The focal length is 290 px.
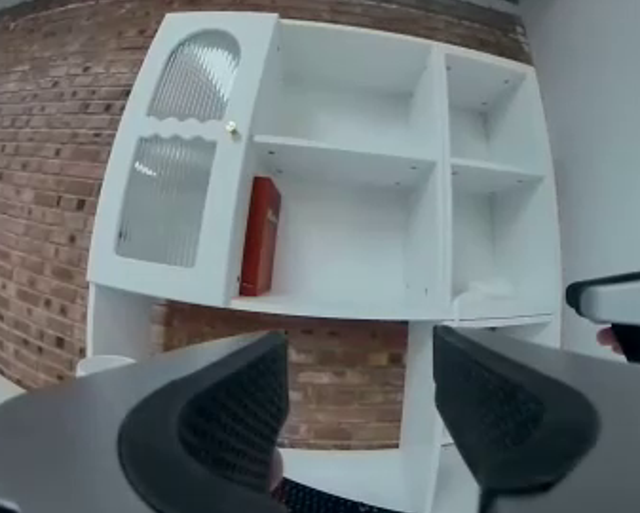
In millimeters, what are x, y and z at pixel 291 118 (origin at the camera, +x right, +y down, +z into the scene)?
(-93, -400, 781)

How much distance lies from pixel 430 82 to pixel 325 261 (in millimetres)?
537

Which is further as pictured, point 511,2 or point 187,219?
point 511,2

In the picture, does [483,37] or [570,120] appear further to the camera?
[483,37]

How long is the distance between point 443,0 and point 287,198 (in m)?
1.146

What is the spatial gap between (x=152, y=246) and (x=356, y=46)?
25.71 inches

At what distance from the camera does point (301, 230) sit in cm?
77.9

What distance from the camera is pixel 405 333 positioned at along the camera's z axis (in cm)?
83.0

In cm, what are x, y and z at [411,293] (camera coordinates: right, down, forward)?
(22.3, 9.7, 69.2)

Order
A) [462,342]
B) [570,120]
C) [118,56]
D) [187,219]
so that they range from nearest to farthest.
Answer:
1. [462,342]
2. [187,219]
3. [570,120]
4. [118,56]

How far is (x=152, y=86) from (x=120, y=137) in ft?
0.435

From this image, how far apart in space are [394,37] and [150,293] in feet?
2.532

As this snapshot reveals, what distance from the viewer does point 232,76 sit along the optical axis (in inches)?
20.93

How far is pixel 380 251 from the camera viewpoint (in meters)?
0.779

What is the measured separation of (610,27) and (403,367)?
133.5 cm

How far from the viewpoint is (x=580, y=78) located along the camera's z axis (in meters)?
0.644

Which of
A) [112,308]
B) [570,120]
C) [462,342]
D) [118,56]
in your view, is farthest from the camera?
[118,56]

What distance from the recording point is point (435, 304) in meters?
0.534

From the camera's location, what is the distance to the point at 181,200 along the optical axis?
527 millimetres

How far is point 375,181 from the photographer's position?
727mm

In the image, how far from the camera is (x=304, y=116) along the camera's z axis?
78.3 centimetres

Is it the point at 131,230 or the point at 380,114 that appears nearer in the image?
the point at 131,230

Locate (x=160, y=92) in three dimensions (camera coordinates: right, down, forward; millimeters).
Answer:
(-366, -342, 537)
